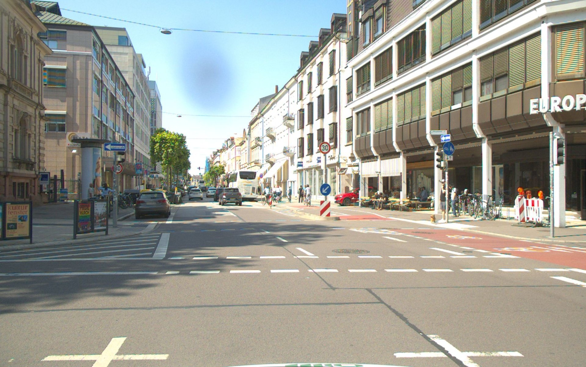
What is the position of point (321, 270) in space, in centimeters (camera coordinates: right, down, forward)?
(43, 151, 870)

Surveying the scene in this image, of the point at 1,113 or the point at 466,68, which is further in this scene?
the point at 1,113

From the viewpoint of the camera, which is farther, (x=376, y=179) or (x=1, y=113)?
(x=376, y=179)

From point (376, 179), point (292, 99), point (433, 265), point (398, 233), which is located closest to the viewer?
point (433, 265)

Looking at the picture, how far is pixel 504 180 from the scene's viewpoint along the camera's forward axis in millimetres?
26326

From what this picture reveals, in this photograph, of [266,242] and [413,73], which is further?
[413,73]

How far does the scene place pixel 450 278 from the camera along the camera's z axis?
7.96m

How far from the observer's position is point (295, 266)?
9.10 meters

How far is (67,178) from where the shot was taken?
50.2 metres

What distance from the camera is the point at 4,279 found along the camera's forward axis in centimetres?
796

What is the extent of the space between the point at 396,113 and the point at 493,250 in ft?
70.4

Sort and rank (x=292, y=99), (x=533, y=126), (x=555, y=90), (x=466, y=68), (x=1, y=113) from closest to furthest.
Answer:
(x=555, y=90), (x=533, y=126), (x=466, y=68), (x=1, y=113), (x=292, y=99)

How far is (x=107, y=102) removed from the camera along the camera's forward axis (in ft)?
199

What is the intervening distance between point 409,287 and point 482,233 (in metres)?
11.3

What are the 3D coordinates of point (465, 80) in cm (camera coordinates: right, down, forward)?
(835, -474, 2459)

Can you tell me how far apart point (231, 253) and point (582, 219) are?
17.3m

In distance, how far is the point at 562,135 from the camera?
18.9 m

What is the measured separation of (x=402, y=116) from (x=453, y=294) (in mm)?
26043

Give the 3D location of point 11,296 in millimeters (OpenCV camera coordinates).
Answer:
(-3858, 1487, 6647)

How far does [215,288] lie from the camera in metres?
7.07

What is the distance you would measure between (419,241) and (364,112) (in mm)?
26777

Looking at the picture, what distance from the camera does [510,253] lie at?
11390mm

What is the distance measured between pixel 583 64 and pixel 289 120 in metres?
46.9
